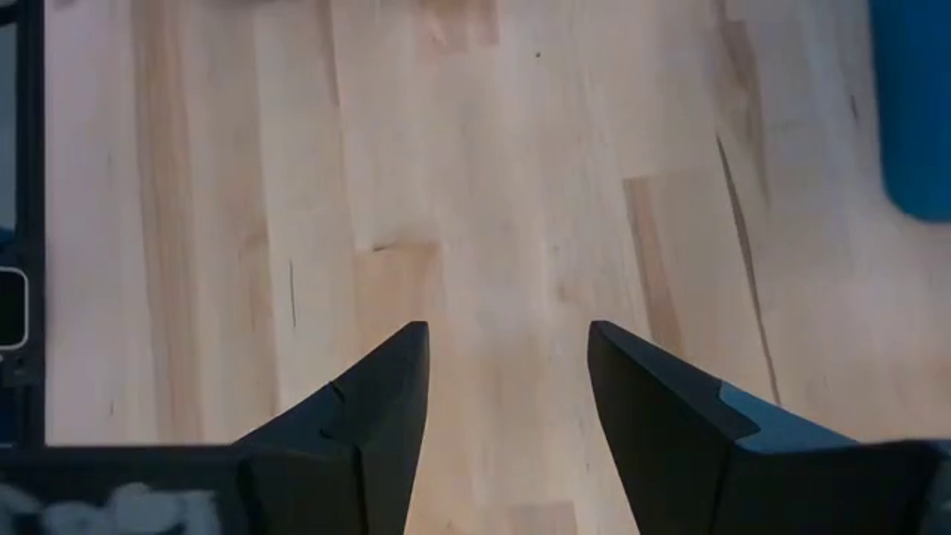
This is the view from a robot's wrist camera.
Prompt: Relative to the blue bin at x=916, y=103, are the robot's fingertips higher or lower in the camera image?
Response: lower

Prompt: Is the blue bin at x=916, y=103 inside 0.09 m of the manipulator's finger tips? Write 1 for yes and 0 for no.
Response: 0

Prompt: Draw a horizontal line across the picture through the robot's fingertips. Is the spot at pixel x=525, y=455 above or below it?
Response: below

